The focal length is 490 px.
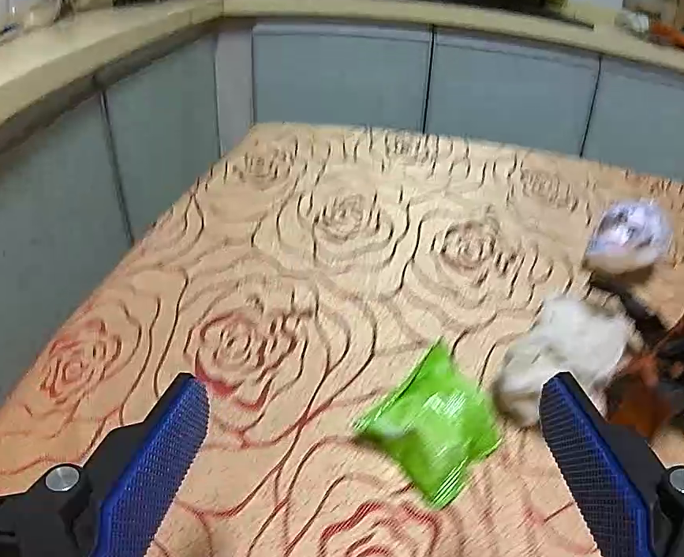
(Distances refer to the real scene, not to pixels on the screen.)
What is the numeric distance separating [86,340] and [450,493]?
21.1 centimetres

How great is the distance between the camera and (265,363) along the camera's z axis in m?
0.248

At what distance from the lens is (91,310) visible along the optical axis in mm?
274

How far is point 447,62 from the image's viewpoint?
891 millimetres

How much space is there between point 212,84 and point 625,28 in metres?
1.060

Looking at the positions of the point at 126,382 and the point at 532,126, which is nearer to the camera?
the point at 126,382

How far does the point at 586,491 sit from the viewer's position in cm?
8.2

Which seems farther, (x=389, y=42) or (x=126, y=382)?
(x=389, y=42)

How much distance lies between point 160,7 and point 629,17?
131.9 centimetres

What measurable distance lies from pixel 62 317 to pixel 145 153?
296mm

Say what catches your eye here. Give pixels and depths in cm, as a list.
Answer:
- green wrapper [428, 427]: 19.4 cm

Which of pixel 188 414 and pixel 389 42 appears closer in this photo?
pixel 188 414

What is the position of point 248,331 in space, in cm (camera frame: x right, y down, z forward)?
(-5.2, 3.0, 26.7)

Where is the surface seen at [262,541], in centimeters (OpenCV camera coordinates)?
(-3.2, 10.4, 17.1)

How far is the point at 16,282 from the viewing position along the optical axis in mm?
417

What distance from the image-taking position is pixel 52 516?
61 millimetres

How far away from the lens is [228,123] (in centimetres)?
101.8

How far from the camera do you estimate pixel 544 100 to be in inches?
35.86
